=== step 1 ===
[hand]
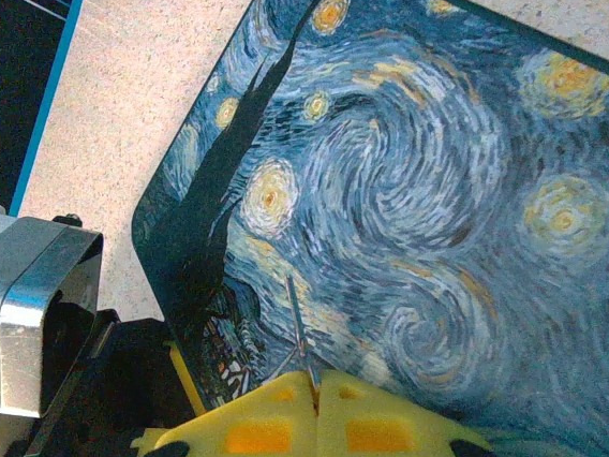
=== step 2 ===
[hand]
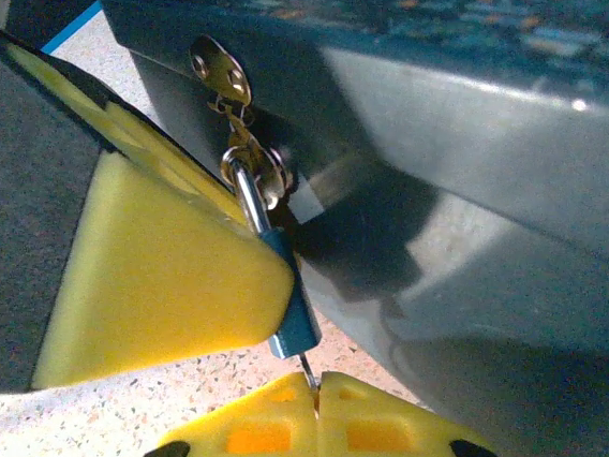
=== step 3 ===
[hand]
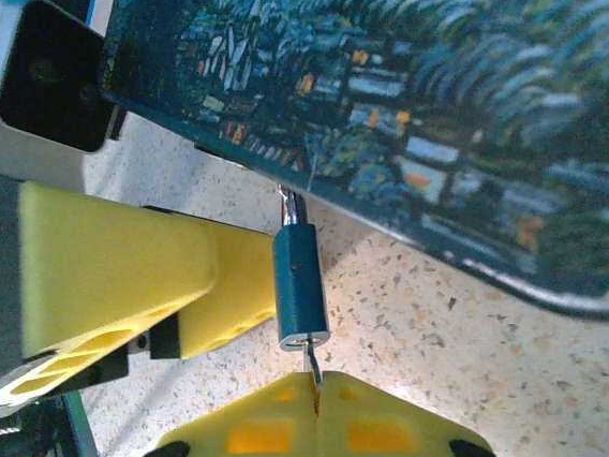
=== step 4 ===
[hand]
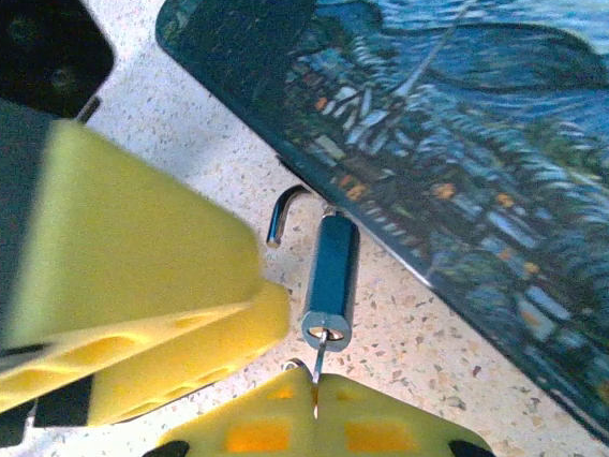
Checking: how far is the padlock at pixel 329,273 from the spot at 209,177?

Somewhere around 142 millimeters.

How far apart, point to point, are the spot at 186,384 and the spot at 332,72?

Somewhere around 91 millimeters.

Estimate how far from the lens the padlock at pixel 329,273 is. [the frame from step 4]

It's 91 millimeters away.

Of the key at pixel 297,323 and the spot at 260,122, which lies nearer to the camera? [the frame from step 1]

The key at pixel 297,323 is closest.

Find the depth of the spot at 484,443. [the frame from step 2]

The camera is 61 millimeters from the spot at 484,443.

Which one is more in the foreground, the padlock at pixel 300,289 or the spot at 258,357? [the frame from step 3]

That's the padlock at pixel 300,289.

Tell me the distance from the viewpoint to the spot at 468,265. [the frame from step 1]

Its depth is about 82 millimeters.

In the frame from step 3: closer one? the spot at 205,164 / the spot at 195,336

The spot at 195,336 is closer.

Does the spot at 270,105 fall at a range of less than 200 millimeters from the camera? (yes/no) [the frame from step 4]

Yes

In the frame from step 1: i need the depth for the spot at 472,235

83 millimeters, roughly.

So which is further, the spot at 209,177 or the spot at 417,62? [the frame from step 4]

The spot at 209,177 is the farther one.

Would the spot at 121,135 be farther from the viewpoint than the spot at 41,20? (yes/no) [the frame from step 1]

No

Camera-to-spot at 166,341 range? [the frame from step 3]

Around 163 millimeters.

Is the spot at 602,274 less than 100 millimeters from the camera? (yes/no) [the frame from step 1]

Yes

